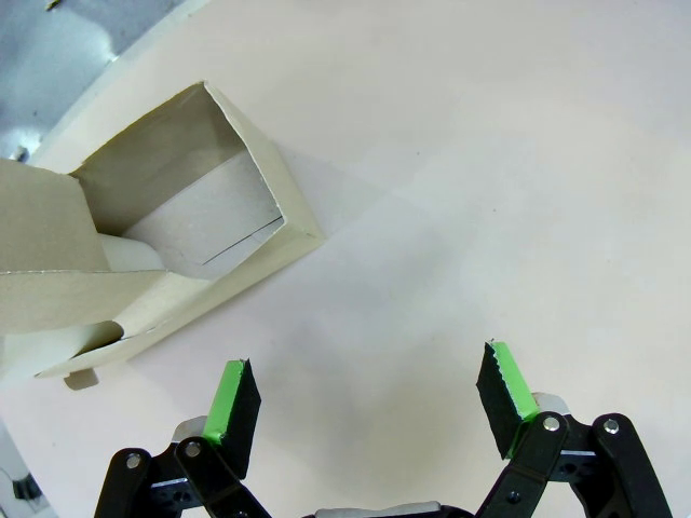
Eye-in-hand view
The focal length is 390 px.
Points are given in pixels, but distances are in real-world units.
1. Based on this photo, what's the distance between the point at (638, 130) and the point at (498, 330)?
roughly 186 mm
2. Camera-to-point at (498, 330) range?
roughly 227 mm
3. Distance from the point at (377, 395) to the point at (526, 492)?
roughly 170 mm
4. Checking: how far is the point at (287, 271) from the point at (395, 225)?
roughly 74 mm
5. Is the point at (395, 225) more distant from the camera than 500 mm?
no
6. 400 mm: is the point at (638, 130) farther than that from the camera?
no
